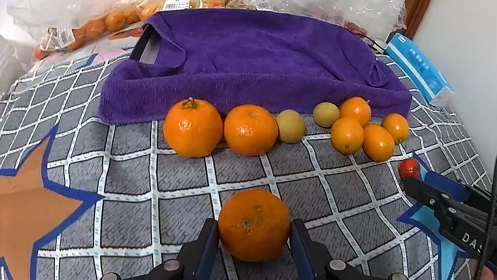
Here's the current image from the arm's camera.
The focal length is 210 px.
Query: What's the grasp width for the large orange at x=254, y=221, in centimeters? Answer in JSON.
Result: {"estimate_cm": 3.6}
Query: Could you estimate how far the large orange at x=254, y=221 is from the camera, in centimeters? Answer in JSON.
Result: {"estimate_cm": 9.9}
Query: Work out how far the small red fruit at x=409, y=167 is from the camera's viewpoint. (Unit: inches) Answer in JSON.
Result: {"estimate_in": 6.6}
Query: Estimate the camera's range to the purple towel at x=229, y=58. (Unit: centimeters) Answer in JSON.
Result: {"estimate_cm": 22.9}
